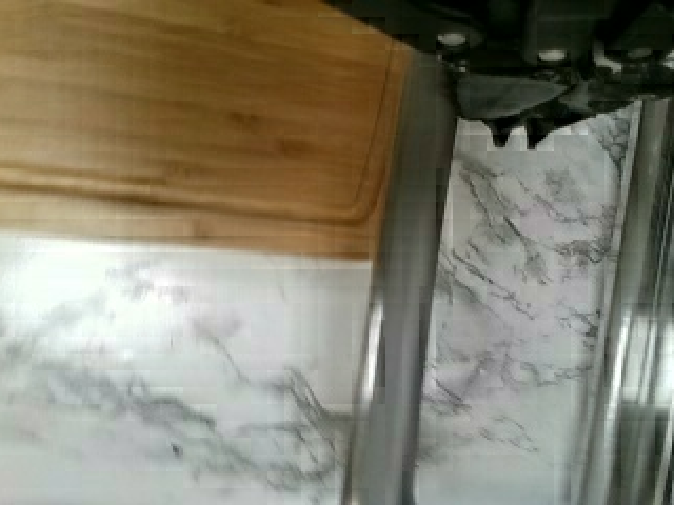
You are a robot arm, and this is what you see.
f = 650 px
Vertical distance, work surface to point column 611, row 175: 0 centimetres
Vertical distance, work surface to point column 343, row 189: 2 centimetres
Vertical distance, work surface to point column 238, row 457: 0 centimetres
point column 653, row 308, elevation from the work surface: 4 centimetres
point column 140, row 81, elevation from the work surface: 2 centimetres
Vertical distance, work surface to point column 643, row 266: 3 centimetres
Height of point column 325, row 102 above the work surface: 2 centimetres
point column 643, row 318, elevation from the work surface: 3 centimetres
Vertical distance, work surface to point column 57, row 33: 2 centimetres
